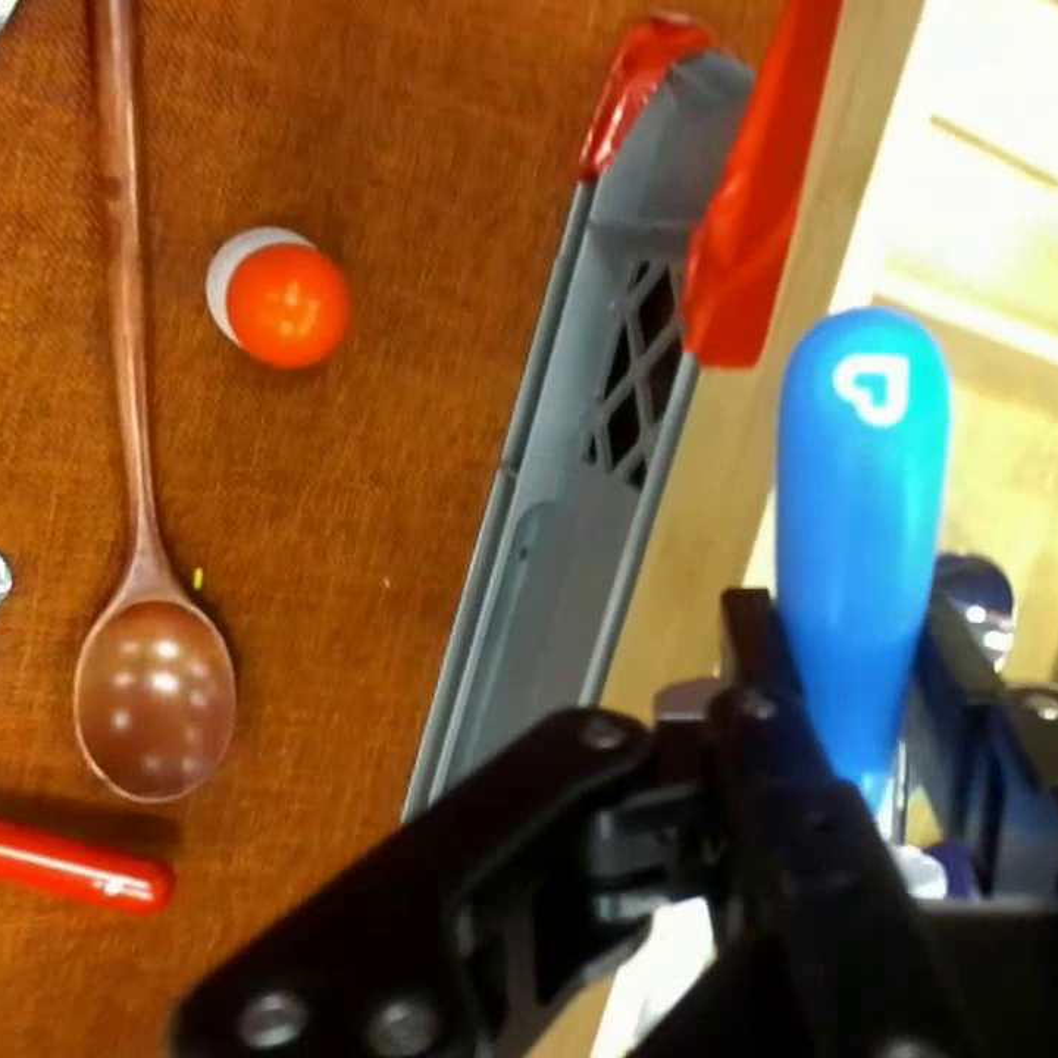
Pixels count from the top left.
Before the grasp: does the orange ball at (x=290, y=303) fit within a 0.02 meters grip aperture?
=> no
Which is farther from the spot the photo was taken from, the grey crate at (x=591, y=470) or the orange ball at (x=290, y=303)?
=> The grey crate is the farther one.
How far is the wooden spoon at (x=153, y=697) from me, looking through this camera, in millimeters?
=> 315 millimeters or so.
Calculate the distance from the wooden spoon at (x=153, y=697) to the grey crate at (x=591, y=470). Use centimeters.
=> About 14.4 centimeters, straight-line.
